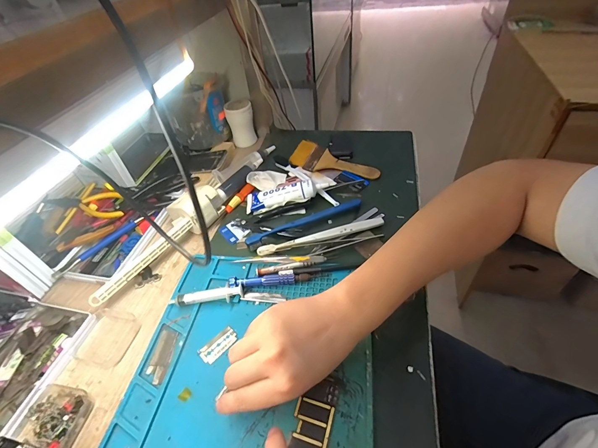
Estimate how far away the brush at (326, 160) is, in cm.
55.2
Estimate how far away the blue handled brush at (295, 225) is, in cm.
46.3
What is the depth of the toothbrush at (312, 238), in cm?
43.7
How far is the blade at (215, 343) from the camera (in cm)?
34.3
